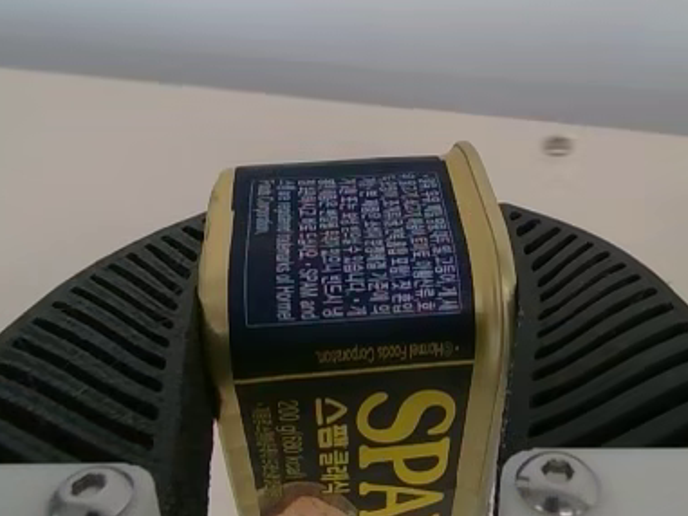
Question: depth check: the spot at column 439, row 408 vs the spot at column 230, row 150, which is farther
Answer: The spot at column 230, row 150

Question: From the camera's point of view, is the spot at column 483, row 392 or the spot at column 83, row 414 farther away?
Answer: The spot at column 483, row 392

Question: How far away does the spot at column 474, row 143 sit from the point where this was shot?
Answer: About 404 mm

Question: Quick check: how far is the spot at column 483, row 392 from the spot at column 83, row 414?
Answer: About 54 mm

Question: Estimate the camera's range to the spot at column 477, row 471.
Answer: About 115 mm

Question: Work out how far the spot at column 477, row 471 is from the spot at column 230, row 150.
Answer: About 349 mm

Question: Please report the distance between the lens and the spot at column 459, row 221.
Answer: About 107 mm

